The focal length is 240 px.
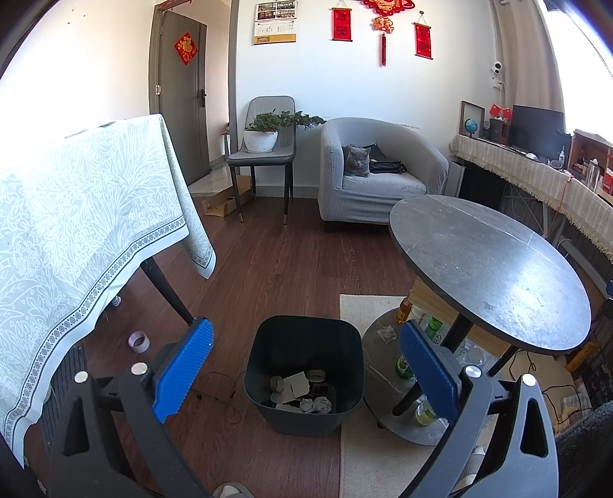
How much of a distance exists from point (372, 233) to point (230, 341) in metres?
1.04

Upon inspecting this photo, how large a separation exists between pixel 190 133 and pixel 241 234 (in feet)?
5.56

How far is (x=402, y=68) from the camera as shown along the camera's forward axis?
122.0cm

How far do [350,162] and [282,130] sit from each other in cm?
66.7

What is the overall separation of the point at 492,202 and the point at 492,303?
5.871 feet

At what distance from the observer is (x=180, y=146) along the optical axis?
2.05 m

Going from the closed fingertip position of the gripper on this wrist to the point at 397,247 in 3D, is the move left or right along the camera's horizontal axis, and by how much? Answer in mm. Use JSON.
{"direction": "right", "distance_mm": 137}

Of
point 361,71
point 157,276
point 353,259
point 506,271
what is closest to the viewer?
point 506,271

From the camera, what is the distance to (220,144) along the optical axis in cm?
279.6

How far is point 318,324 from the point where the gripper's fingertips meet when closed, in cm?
40.7

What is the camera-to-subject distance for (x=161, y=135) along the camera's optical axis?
376 millimetres

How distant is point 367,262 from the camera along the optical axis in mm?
1169

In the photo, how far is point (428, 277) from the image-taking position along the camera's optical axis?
0.846 feet

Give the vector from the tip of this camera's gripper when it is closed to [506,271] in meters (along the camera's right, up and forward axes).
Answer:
(0.311, 0.007, 0.131)

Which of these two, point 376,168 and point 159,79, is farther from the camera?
point 159,79

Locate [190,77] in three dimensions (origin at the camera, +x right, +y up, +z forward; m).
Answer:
(-1.239, 1.907, 1.793)

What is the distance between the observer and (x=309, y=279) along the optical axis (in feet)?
3.47

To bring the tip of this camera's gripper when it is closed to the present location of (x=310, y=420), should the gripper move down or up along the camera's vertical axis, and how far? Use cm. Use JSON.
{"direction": "down", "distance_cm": 26.4}

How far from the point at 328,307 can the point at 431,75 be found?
1.81 metres

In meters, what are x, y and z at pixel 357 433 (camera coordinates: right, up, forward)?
(0.145, -0.495, 0.494)

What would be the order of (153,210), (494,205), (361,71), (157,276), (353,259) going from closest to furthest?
(153,210)
(157,276)
(353,259)
(361,71)
(494,205)

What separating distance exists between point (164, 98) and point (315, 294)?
2.25 m

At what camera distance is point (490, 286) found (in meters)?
0.24

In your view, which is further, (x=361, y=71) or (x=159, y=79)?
(x=159, y=79)

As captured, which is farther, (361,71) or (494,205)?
(494,205)

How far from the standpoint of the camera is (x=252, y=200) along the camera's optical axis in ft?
6.04

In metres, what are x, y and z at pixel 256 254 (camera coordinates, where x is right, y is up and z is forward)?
(-0.247, -0.007, 1.210)
